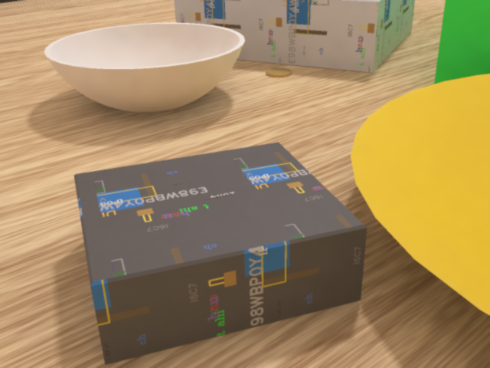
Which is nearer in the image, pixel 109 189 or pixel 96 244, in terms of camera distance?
pixel 96 244

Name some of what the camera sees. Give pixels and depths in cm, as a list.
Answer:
- coin (279, 72): 40.2 cm
- box (213, 248): 15.4 cm

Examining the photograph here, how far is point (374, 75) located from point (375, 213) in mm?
242

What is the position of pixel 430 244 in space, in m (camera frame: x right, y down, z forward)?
(0.055, 0.018, 0.166)

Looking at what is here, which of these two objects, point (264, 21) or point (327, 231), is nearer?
point (327, 231)

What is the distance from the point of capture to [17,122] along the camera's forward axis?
1.078 ft

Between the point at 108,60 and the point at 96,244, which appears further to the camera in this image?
the point at 108,60

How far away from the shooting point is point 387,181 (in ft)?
0.670

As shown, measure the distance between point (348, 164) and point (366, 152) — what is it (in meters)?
0.046

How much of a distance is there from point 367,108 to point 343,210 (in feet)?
0.585

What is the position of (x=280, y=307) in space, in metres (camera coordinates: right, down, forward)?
(0.011, 0.036, 0.166)

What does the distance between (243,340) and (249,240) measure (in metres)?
0.030

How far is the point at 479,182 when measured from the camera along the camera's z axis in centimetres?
23.4

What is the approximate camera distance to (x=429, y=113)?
0.885 ft

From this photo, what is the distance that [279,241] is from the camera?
0.156 m

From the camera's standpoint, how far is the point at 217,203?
177 millimetres

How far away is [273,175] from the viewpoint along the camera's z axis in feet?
0.636

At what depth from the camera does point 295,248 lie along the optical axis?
0.517 feet
